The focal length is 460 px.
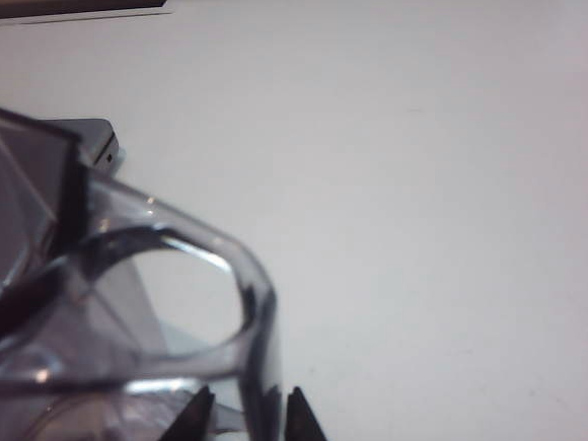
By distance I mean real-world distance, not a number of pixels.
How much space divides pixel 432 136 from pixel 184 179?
0.136 meters

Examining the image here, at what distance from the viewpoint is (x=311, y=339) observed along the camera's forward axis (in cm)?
16.7

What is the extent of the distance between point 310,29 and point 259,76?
8.3cm

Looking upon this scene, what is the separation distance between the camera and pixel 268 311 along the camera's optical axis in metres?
0.177

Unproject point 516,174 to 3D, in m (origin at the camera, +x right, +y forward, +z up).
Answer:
(0.107, 0.224, 0.022)

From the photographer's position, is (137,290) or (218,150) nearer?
(137,290)

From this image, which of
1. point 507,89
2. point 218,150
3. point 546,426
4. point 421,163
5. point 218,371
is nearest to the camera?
point 546,426

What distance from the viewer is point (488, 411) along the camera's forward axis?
0.472 feet

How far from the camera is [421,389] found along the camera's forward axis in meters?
0.150

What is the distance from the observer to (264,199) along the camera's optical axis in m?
0.226

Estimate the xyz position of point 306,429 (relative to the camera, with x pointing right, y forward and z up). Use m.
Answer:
(0.002, 0.082, -0.037)

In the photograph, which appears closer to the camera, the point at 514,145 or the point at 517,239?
the point at 517,239

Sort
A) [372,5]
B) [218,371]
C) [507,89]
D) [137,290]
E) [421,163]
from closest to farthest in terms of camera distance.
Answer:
[218,371]
[137,290]
[421,163]
[507,89]
[372,5]

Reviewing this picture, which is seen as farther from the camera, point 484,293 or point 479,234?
point 479,234

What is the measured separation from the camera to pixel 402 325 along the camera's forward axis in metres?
0.168

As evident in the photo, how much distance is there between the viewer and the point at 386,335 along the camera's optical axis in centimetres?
16.6

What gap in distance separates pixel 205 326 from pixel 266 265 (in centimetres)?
3.7

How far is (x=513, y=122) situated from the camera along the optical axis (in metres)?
0.255

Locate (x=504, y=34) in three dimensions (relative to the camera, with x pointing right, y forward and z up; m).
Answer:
(0.152, 0.335, 0.134)

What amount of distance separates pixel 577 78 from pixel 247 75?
0.688 ft

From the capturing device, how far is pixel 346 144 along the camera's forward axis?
0.254 meters

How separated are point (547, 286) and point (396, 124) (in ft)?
0.411

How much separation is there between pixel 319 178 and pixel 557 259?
11.1cm
